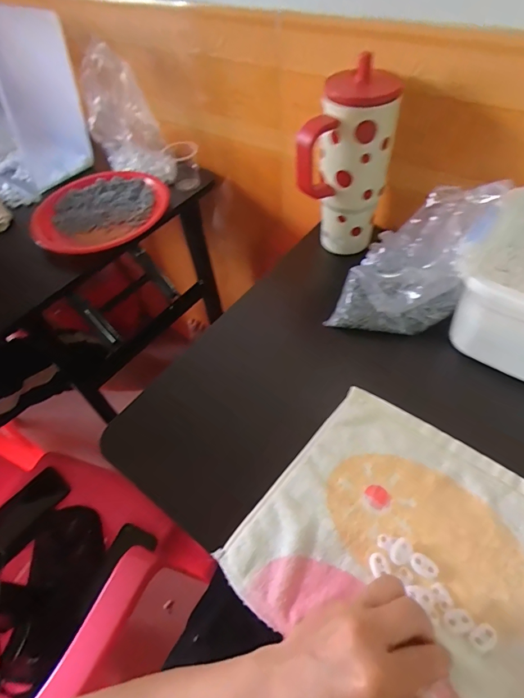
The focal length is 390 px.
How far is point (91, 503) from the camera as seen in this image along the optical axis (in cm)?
84.5

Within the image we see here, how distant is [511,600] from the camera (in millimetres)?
314

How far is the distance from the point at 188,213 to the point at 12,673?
0.854 meters

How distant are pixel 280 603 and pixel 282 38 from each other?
672 millimetres

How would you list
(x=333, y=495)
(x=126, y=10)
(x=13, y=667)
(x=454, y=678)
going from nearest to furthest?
(x=454, y=678)
(x=333, y=495)
(x=126, y=10)
(x=13, y=667)

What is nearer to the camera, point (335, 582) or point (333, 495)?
point (335, 582)

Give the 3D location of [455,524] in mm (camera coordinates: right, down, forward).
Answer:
(168, 152, 349)

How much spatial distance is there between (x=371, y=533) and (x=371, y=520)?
1.0 centimetres

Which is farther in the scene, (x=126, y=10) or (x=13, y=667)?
(x=13, y=667)

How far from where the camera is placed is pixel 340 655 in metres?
0.260

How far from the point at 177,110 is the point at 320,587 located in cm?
84.6

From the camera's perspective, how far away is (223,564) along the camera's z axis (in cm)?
34.6

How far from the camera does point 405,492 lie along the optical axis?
14.54 inches

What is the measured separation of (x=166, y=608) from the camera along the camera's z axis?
1.000m

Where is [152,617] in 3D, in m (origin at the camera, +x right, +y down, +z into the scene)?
(-0.269, 0.660, 0.989)

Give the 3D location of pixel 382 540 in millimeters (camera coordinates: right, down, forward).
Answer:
(104, 165, 347)

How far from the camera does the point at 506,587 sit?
0.320 meters

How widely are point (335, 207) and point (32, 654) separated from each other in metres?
0.877

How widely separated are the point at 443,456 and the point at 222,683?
0.265 metres

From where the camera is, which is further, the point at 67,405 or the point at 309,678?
the point at 67,405

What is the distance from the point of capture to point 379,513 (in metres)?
0.360

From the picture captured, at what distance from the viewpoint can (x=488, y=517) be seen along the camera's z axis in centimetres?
35.1

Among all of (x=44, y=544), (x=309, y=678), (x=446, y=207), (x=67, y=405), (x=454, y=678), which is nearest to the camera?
(x=309, y=678)
